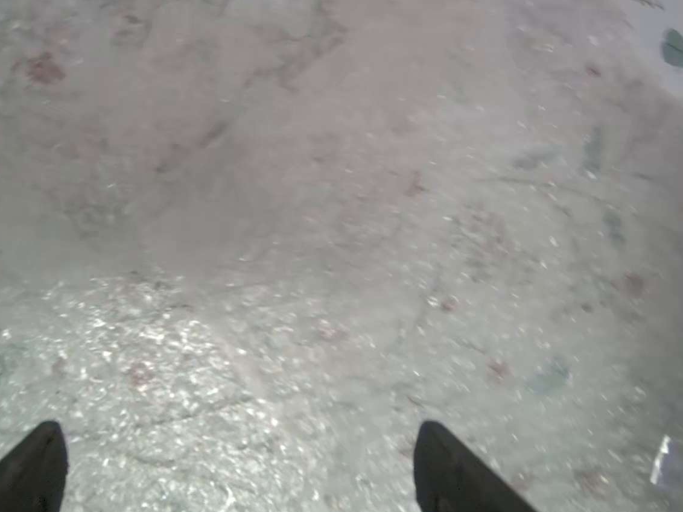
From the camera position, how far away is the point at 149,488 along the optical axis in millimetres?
162

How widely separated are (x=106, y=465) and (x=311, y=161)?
14.7cm

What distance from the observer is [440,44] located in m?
0.202

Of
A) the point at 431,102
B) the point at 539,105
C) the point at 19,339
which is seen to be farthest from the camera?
the point at 539,105

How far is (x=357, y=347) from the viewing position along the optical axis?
0.192 metres

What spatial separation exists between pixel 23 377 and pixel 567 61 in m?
0.286

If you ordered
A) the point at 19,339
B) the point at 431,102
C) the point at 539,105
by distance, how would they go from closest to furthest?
1. the point at 19,339
2. the point at 431,102
3. the point at 539,105

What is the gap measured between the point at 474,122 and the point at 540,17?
6.4 centimetres

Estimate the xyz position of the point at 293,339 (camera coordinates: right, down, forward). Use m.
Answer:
(-0.023, 0.034, 0.181)

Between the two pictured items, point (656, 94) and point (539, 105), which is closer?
point (539, 105)

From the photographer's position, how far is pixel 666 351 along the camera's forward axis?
0.818 feet

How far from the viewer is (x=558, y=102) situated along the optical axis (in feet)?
0.739

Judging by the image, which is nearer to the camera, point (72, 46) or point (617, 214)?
point (72, 46)

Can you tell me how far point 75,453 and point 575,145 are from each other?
26.5 centimetres

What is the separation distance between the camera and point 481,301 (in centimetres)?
21.3

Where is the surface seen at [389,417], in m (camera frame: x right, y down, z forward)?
(0.018, 0.067, 0.199)

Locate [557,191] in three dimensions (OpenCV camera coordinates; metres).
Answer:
(0.101, -0.031, 0.226)

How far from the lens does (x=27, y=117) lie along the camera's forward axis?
0.137 metres

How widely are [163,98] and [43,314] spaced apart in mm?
97

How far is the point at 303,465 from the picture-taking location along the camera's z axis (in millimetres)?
185

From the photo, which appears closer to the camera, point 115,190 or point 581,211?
point 115,190

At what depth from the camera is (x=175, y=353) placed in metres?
0.163

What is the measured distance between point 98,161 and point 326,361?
0.127m
